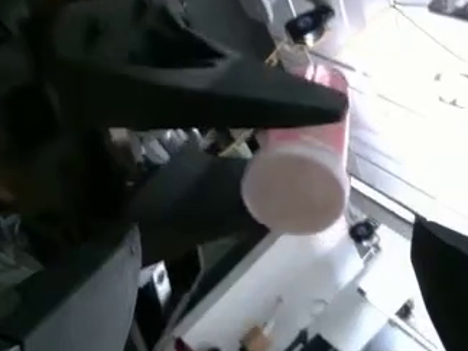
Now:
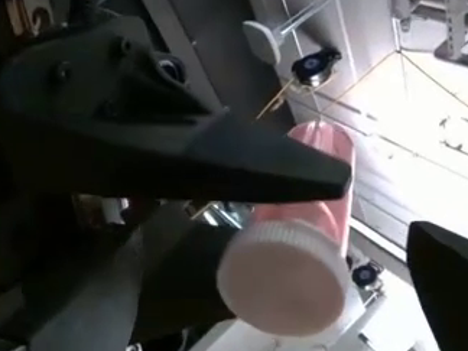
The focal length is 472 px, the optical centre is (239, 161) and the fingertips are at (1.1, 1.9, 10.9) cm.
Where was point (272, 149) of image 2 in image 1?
[281, 83]
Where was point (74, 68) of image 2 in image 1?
[109, 21]
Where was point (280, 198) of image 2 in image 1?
[292, 123]
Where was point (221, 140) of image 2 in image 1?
[239, 78]
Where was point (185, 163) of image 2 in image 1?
[210, 98]
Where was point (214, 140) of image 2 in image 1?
[233, 78]
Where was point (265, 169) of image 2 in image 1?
[277, 99]
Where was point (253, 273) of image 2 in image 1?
[273, 180]
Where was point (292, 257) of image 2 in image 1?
[305, 165]
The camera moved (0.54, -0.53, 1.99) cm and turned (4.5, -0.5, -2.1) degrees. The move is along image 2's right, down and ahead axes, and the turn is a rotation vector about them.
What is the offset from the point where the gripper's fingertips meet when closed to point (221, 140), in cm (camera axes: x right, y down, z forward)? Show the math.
Match in image 1: (239, 78)
Lens distortion: small
With the camera's turn undone = (239, 78) rotated by (-4.5, 0.5, 2.1) degrees = (245, 116)
Disparity in x = 245 - 221 = 24 px
Pixels from centre = 245 - 239 = 6 px
Depth = (focal length · move right - pixels from centre · move ahead) / disparity = (472 · 0.54 - 6 · 1.99) / 24 = (254.88 - 11.94) / 24 = 242.94 / 24 = 10.1 cm
Right of the camera = (x - centre x) · depth / focal length = (221 - 239) · 10.1 / 472 = -0.4 cm
Down from the camera = (y - centre y) · depth / focal length = (140 - 161) · 10.1 / 472 = -0.4 cm
Offset = (right, down, depth) - fingertips = (-0.4, -0.4, 10.1) - (1.1, 1.9, 10.9) = (-1.5, -2.3, -0.8) cm
Between the fingers? no
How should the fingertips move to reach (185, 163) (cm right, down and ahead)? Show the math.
Match in image 1: (210, 98)
Lens distortion: small
With the camera's turn undone = (210, 98) rotated by (-4.5, 0.5, 2.1) degrees = (216, 134)
Disparity in x = 216 - 185 = 31 px
Pixels from centre = 216 - 239 = -23 px
Depth = (focal length · move right - pixels from centre · move ahead) / disparity = (472 · 0.54 - (-23) · 1.99) / 31 = (254.88 - (-45.77)) / 31 = 300.65 / 31 = 9.7 cm
Right of the camera = (x - centre x) · depth / focal length = (185 - 239) · 9.7 / 472 = -1.1 cm
Down from the camera = (y - centre y) · depth / focal length = (163 - 161) · 9.7 / 472 = 0.0 cm
Offset = (right, down, depth) - fingertips = (-1.1, 0.0, 9.7) - (1.1, 1.9, 10.9) = (-2.2, -1.9, -1.2) cm
Between the fingers? no
